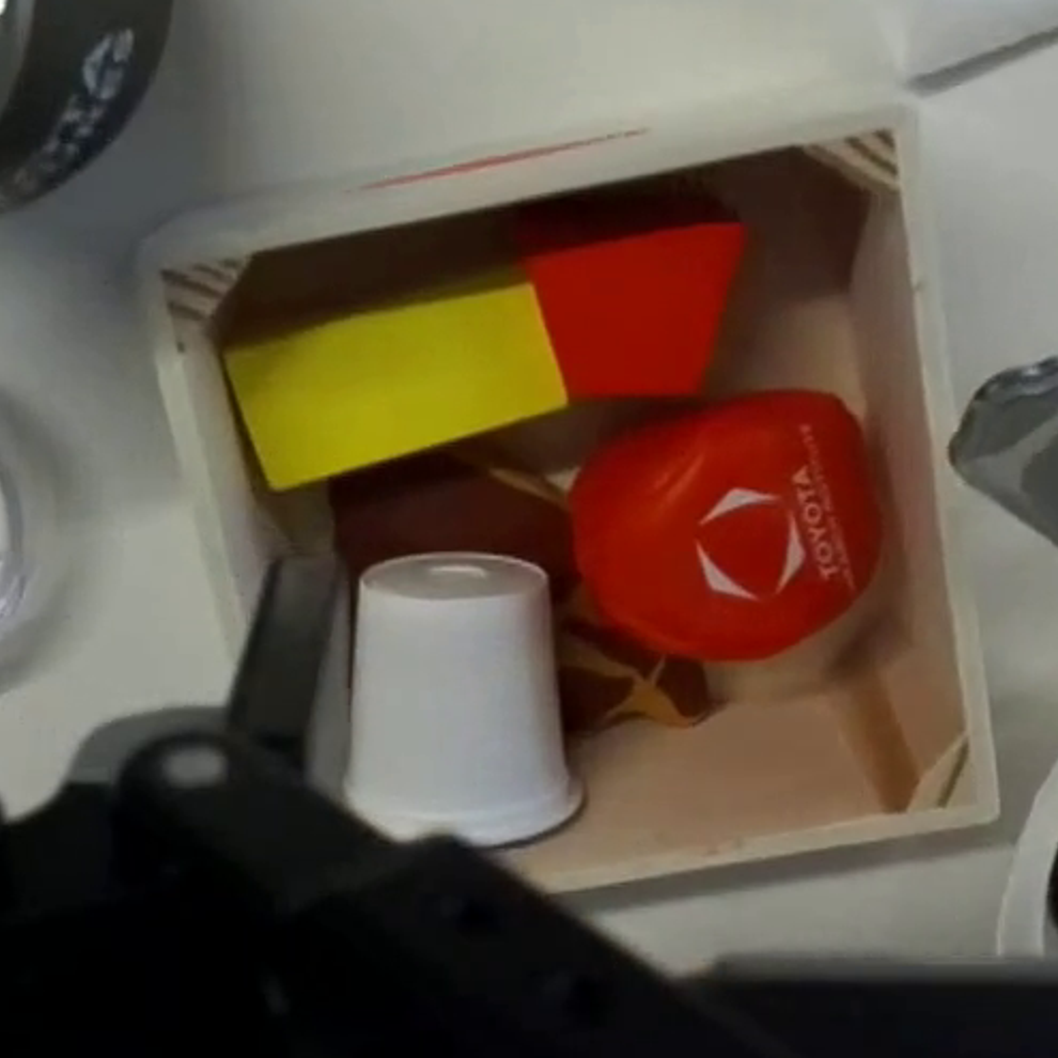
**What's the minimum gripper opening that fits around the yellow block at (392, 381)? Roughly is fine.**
About 28 millimetres, judging by the image.

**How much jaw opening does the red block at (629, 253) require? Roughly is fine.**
My estimate is 34 millimetres.

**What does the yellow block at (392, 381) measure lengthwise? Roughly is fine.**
59 millimetres.

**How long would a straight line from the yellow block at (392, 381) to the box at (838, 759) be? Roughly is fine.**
Just about 122 millimetres.

